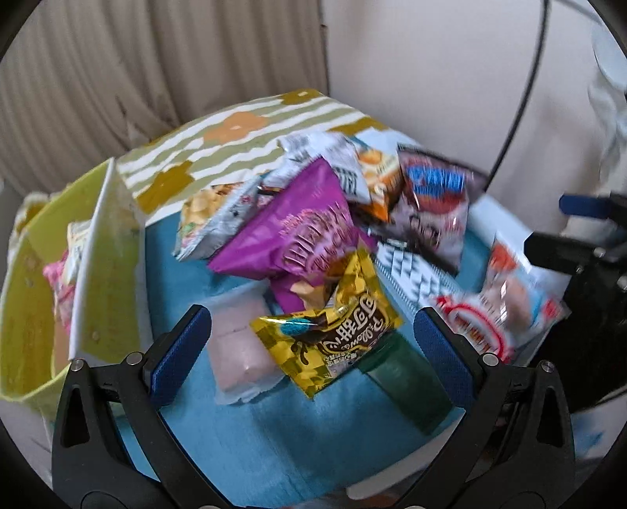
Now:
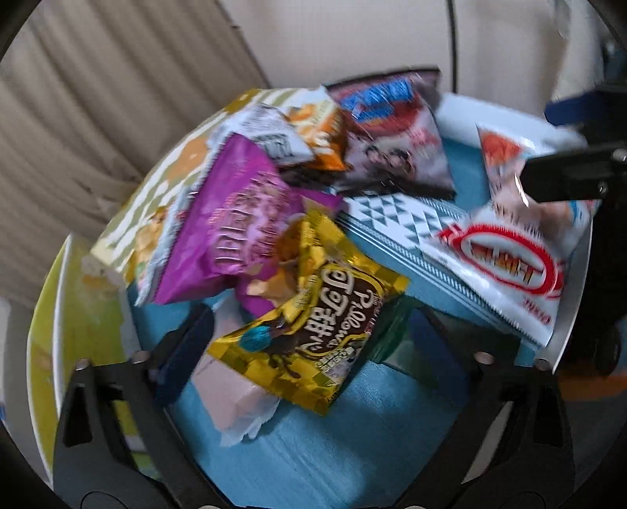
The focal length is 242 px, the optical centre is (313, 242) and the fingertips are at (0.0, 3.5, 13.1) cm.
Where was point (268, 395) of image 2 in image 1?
[278, 371]
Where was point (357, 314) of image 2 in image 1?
[368, 333]
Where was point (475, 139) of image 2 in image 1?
[489, 240]
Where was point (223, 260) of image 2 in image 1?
[290, 261]
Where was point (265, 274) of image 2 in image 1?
[315, 282]
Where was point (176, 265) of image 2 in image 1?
[239, 244]
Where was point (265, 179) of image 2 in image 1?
[340, 212]
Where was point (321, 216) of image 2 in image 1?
[365, 254]
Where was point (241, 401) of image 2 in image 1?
[251, 370]
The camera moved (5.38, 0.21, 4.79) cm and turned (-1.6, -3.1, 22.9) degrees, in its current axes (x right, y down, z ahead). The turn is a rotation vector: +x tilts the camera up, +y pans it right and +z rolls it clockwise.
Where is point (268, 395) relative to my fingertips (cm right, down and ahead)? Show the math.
Same point in image 1: (278, 371)
Lens distortion: too large to triangulate
Estimated depth ≈ 14.7 cm
Right of the camera ≈ -3.3 cm
Down from the camera ≈ 11.2 cm
From the fingertips = (right, down, depth) - fingertips = (-3.3, 11.2, 14.7) - (0.0, 3.5, 13.1) = (-3.3, 7.7, 1.6) cm
Would closing now pinch that exact spot? no
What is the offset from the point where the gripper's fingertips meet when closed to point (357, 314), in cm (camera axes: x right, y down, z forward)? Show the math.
Same point in image 1: (368, 333)
Lens distortion: too large to triangulate
Estimated depth ≈ 13.5 cm
Right of the camera ≈ 2.5 cm
Down from the camera ≈ 4.2 cm
From the fingertips = (right, down, depth) - fingertips = (2.5, 4.2, 13.5) - (0.0, 3.5, 13.1) = (2.5, 0.7, 0.4) cm
Would closing now pinch that exact spot? maybe
